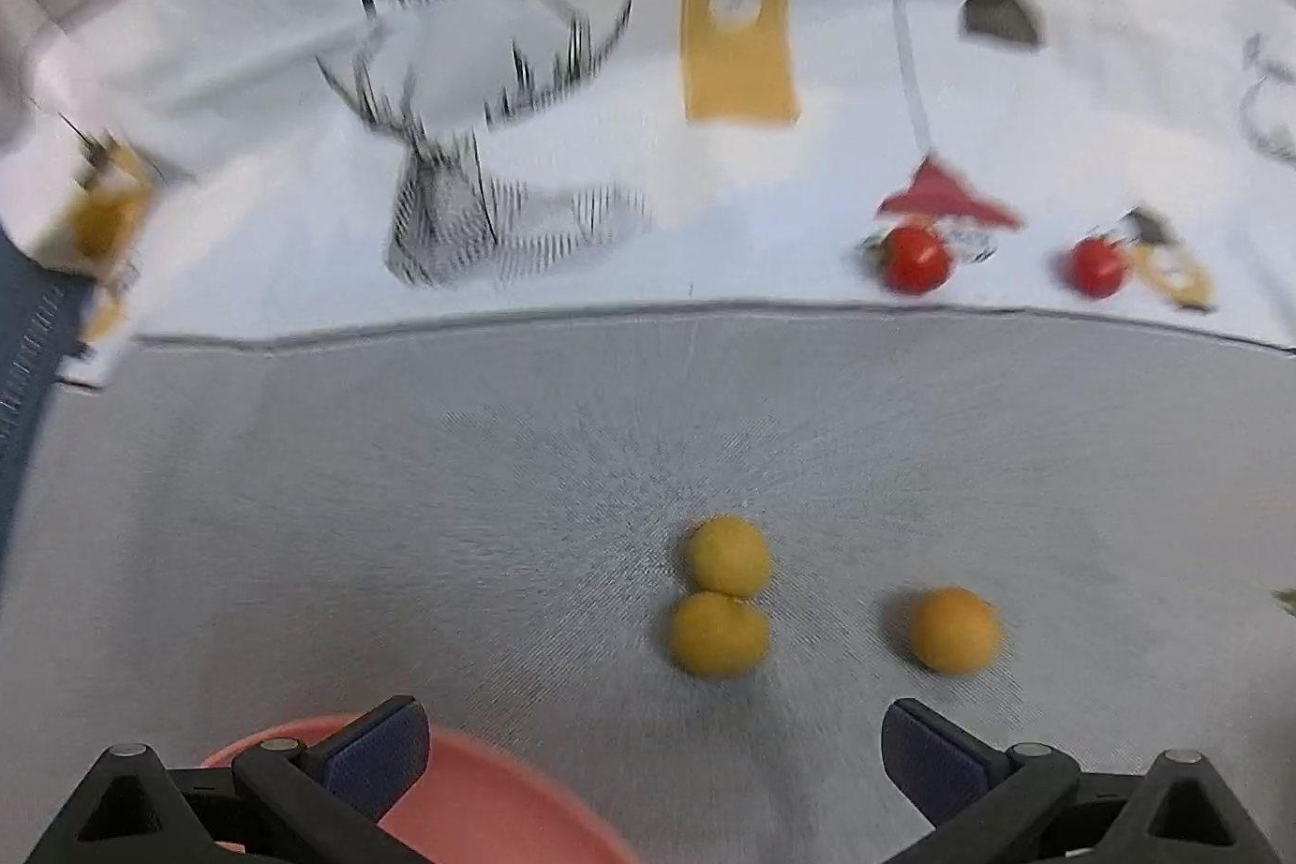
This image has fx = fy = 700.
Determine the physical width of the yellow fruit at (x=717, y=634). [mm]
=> 31
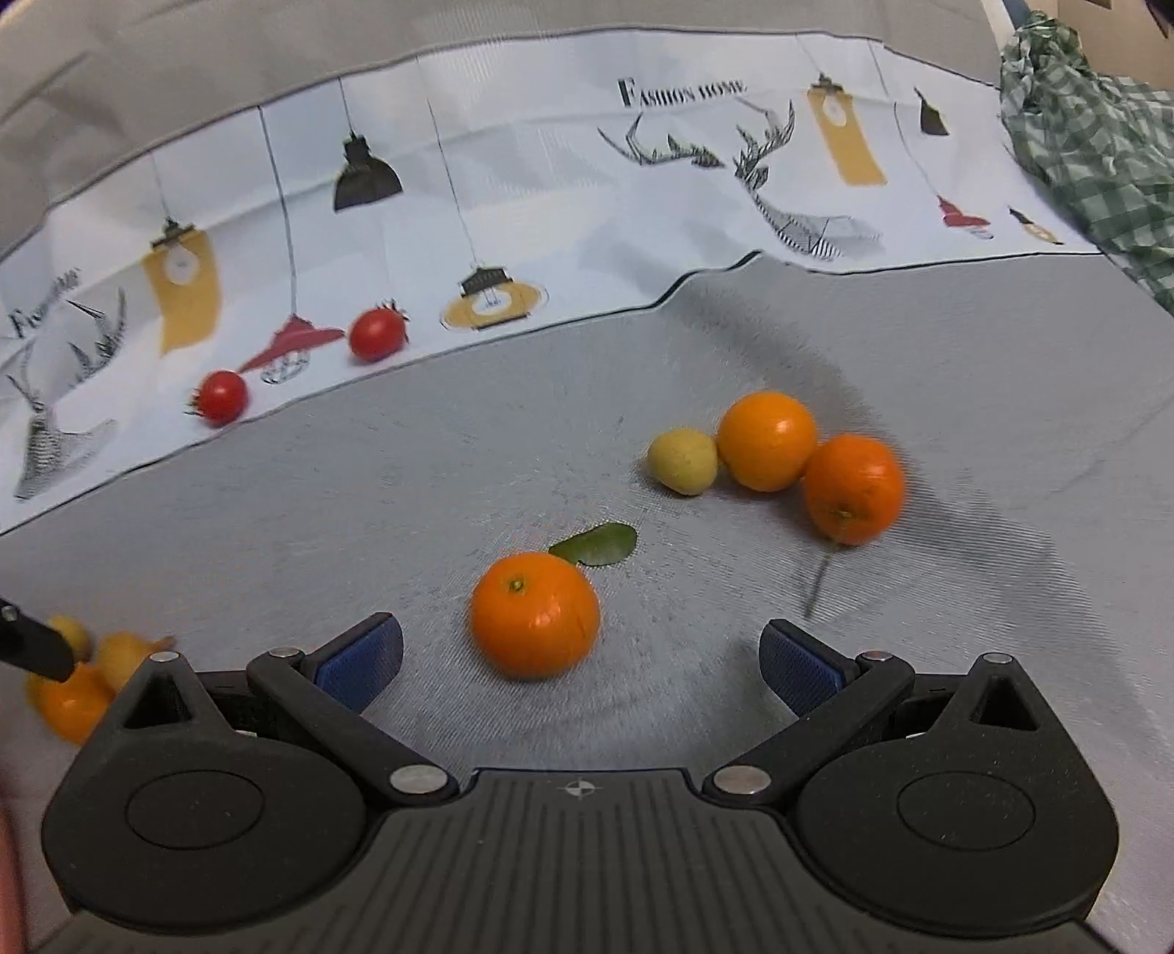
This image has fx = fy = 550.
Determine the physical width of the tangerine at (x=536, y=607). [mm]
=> 38
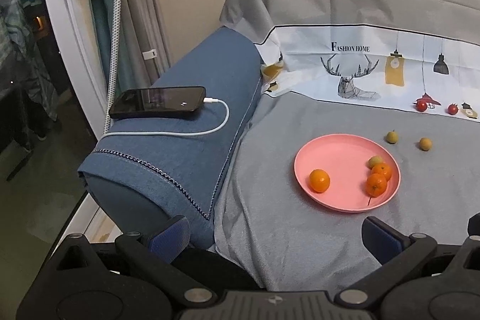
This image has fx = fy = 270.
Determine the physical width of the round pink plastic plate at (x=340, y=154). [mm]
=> 199
